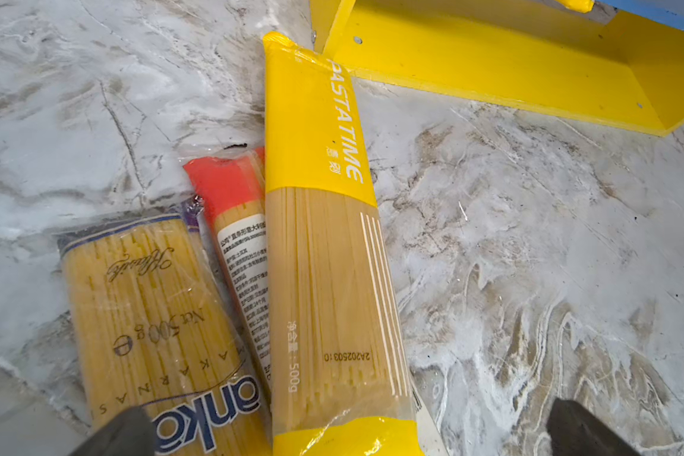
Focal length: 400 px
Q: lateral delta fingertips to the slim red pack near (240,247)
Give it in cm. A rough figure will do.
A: 7 cm left
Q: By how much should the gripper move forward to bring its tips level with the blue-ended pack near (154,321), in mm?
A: 102 mm
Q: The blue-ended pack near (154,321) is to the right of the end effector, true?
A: No
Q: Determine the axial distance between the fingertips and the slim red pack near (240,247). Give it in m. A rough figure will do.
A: 0.15 m
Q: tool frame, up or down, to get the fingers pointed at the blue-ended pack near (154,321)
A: Down
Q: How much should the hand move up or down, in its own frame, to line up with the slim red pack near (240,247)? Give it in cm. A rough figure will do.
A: 5 cm down
